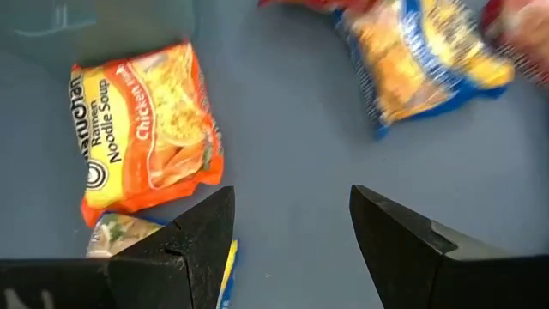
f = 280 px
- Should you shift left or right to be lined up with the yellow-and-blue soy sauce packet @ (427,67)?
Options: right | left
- right
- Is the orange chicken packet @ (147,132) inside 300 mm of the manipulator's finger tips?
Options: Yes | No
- Yes
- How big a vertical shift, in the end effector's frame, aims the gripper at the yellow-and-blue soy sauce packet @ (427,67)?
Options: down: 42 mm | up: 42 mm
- up: 42 mm
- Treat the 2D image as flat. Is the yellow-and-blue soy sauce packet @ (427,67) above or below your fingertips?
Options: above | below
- above
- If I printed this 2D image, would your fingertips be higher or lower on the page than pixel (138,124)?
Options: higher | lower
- lower
